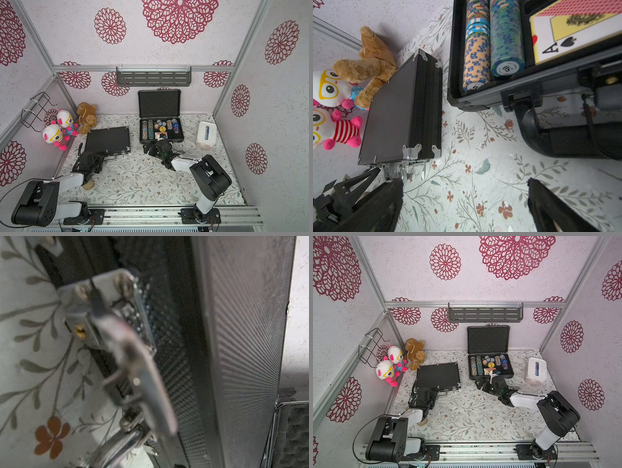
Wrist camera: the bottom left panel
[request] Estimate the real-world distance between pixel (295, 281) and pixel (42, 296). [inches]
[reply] 18.0 inches
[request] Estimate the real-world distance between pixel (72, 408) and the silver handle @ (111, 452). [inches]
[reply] 1.1 inches
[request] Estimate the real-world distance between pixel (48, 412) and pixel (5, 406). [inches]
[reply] 0.7 inches
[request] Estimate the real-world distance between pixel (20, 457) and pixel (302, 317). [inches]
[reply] 19.8 inches
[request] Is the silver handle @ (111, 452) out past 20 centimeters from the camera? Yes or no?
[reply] no
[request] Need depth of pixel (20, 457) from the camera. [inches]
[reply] 2.7 inches
